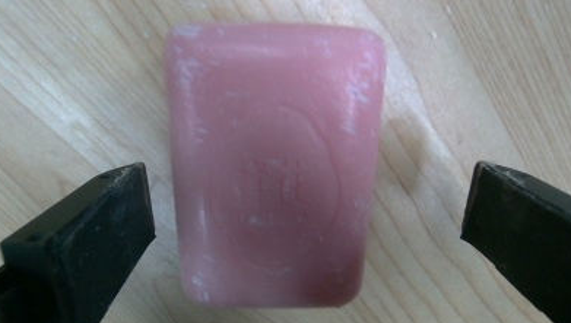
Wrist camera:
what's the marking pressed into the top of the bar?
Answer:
an oval outline with a faint emblem inside
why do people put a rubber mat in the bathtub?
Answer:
it helps keep them from slipping on the wet surface.
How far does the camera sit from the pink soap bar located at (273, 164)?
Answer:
approx. 0.071 metres
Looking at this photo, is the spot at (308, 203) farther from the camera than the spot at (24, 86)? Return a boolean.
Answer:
false
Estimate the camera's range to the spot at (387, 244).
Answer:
approx. 0.115 metres
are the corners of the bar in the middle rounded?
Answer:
yes, its corners are rounded off.
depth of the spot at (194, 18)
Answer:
approx. 0.090 metres
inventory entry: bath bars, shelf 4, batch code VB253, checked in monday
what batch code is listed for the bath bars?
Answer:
VB253
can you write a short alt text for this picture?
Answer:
a pink bar of soap lies on a light wooden surface between two dark gripper fingers.
